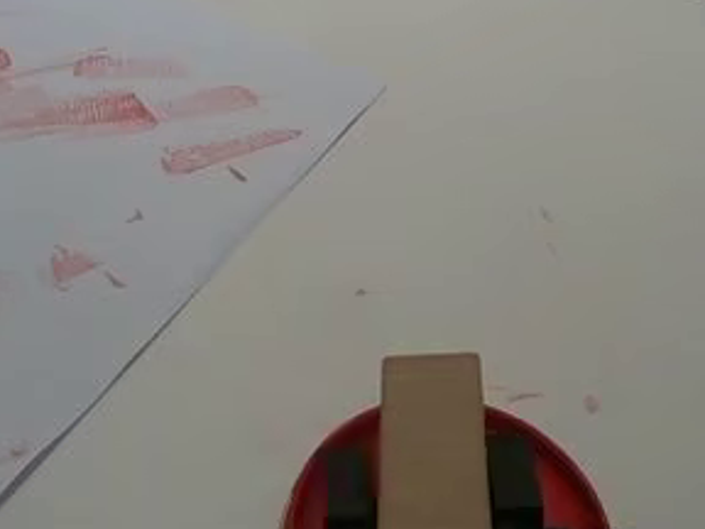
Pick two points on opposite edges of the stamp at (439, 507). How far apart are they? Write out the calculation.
Real span ≈ 1.7 cm
Opposite edges: (377, 510), (487, 506)
Span in the image = √((487 - 377)² + (510 - 506)²) = 110 px
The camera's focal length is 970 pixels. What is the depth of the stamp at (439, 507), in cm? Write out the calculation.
Depth = focal length × real span / span in the image = 970 × 1.7 / 110 = 15.0 cm
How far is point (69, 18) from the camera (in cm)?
30.7
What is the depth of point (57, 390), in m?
0.21
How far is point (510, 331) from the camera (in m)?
0.24
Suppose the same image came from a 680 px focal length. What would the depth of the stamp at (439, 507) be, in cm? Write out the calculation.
Depth = focal length × real span / span in the image = 680 × 1.7 / 110 = 10.5 cm
